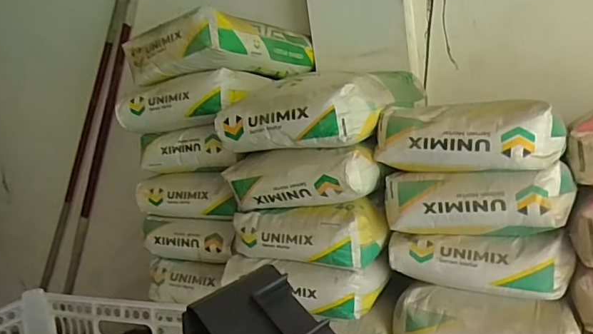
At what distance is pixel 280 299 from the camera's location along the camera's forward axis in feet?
0.732

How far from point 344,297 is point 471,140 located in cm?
41.5

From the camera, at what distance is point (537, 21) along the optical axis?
1.348 m

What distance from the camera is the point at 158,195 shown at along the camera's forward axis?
1.351 m

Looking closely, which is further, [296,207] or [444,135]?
[296,207]

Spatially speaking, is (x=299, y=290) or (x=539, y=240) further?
(x=299, y=290)

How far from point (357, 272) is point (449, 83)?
67.6cm

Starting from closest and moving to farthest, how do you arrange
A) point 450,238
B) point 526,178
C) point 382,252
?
point 526,178, point 450,238, point 382,252

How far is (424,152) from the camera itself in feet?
3.076

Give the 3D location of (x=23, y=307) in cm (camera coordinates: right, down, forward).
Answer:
(-29.4, 15.1, 52.8)

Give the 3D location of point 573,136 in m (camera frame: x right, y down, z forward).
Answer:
(0.521, -0.057, 0.886)

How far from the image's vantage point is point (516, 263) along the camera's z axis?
908mm

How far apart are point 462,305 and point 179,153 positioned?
2.661 ft

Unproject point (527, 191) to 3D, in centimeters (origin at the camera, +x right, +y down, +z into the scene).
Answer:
(42.3, 4.5, 86.4)

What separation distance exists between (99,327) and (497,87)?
1.258 m

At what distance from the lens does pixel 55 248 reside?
2598 mm

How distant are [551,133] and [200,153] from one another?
2.768 feet

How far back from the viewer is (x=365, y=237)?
1.011m

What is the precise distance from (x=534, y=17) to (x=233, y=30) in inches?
33.31

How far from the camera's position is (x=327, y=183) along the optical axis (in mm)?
992

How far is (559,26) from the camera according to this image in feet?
4.383

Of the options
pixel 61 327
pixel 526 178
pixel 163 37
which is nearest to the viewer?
pixel 61 327
